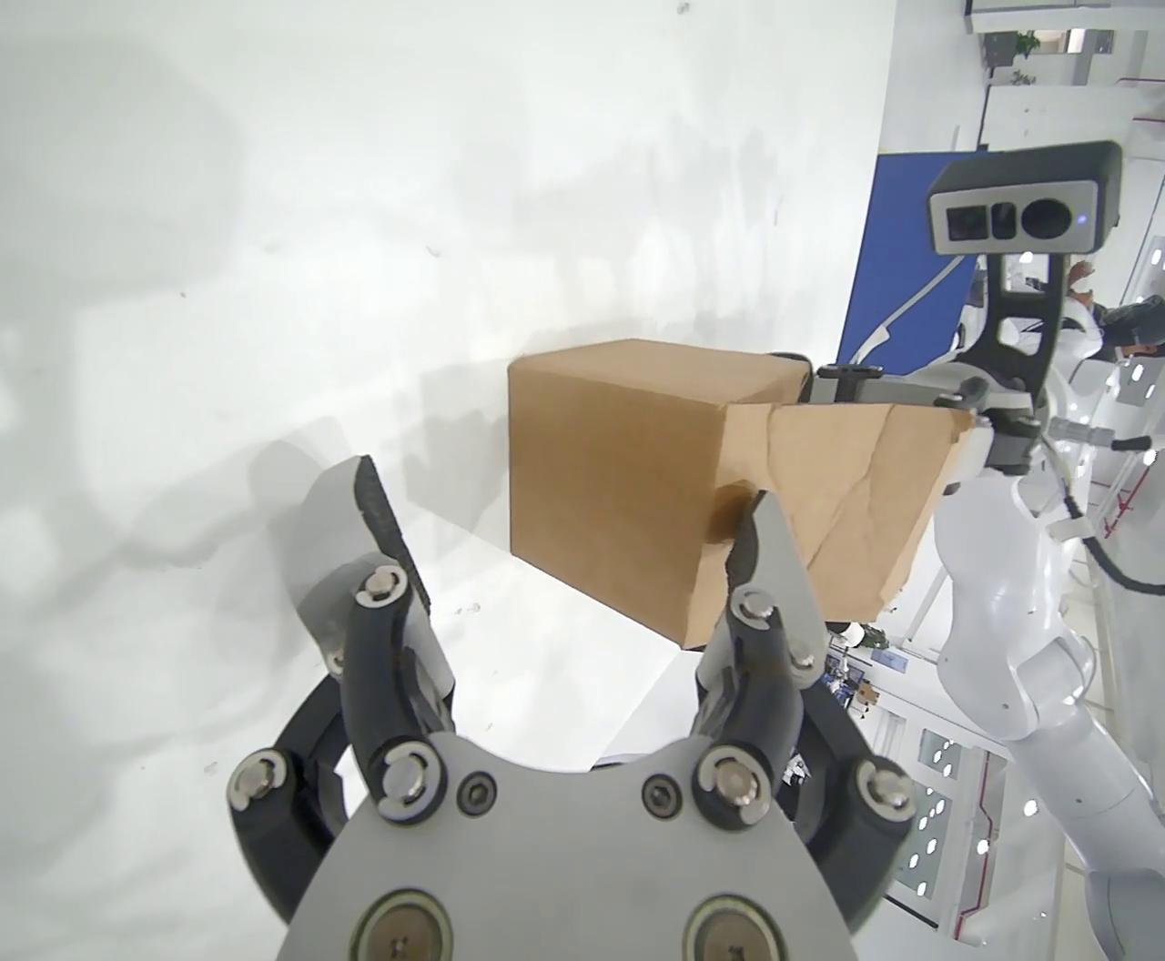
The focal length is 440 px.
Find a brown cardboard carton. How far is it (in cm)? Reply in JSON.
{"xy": [641, 449], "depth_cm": 12.7}
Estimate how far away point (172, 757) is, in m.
0.106
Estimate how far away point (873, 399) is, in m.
0.203
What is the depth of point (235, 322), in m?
0.091
